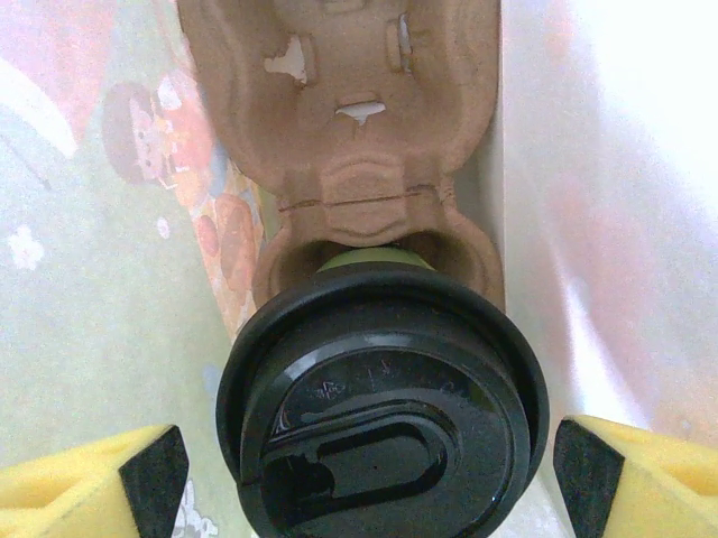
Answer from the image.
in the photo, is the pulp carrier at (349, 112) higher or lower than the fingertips higher
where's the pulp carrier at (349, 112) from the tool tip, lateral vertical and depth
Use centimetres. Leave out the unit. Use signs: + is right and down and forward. -0.7, -5.5, 13.3
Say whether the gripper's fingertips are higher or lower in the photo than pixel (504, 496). higher
